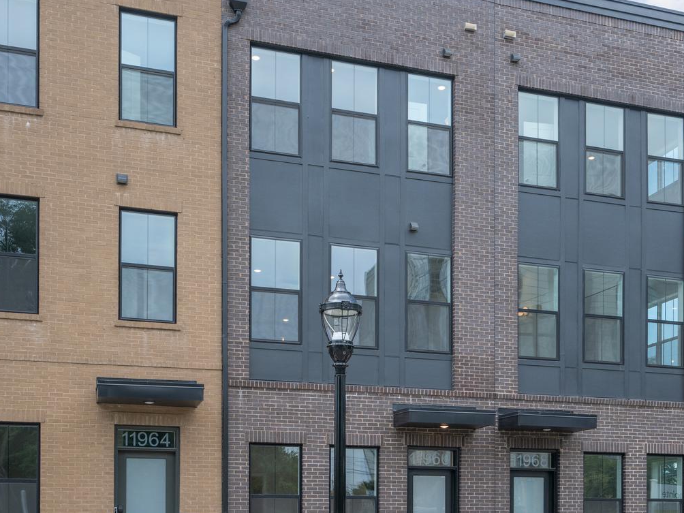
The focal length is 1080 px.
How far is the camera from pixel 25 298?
1664 centimetres

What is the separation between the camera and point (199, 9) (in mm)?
17952

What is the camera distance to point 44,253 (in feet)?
54.8

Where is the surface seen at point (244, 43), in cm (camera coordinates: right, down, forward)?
(-160, -351, 1819)

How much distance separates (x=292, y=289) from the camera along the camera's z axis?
1811cm

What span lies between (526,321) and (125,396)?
752cm

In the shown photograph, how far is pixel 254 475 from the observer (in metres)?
17.5

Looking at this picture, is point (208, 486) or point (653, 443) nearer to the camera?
point (208, 486)

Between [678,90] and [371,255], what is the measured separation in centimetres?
734

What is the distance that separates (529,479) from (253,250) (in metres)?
6.52

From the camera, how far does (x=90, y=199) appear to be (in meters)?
17.0

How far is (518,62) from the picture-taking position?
1999cm

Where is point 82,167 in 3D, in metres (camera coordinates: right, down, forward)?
(-4.02, -1.36, 17.03)

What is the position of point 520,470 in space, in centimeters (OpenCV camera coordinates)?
(321, 384, 1922)

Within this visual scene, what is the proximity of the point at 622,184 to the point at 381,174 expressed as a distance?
5.02 metres

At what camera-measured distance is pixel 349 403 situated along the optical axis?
59.1 ft

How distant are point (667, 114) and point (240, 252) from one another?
9.15 meters

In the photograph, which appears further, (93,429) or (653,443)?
(653,443)

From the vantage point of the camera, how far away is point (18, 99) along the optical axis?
16.9 m

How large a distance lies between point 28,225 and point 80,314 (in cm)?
158
